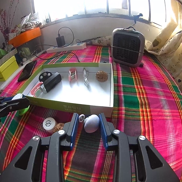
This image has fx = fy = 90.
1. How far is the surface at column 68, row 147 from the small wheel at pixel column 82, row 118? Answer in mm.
~62 millimeters
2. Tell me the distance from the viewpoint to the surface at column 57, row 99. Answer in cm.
~19.4 centimeters
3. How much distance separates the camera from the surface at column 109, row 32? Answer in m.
~0.443 meters
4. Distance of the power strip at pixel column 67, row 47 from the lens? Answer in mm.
~437 millimeters
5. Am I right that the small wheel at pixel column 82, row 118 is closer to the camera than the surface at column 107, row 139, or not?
no
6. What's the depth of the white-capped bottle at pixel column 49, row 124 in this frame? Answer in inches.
~5.2 inches
